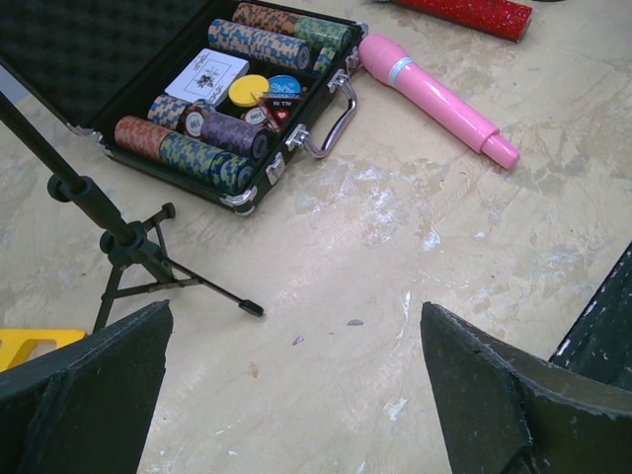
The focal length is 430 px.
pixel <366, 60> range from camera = 20.1 in
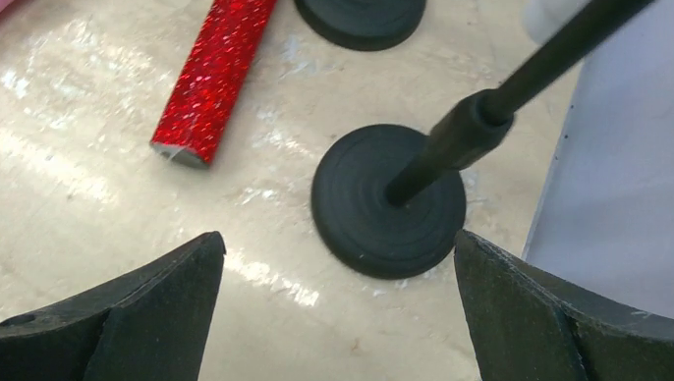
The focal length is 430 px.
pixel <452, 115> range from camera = 6.8 in
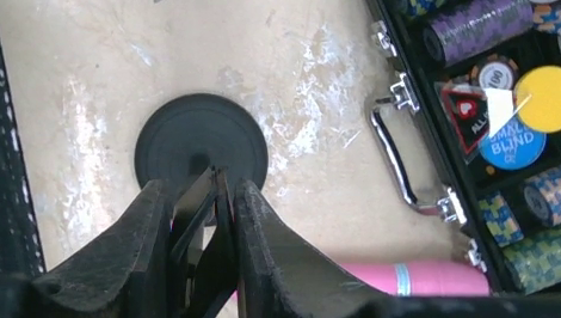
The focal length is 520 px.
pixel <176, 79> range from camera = 16.5 in
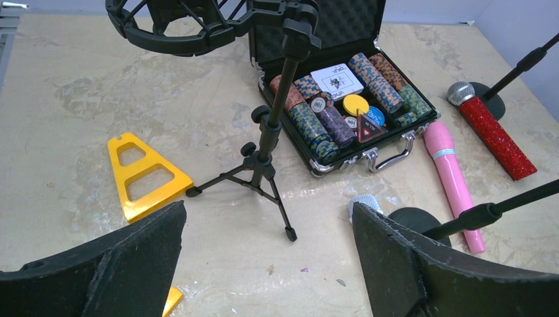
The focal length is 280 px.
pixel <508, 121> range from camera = 25.1 in
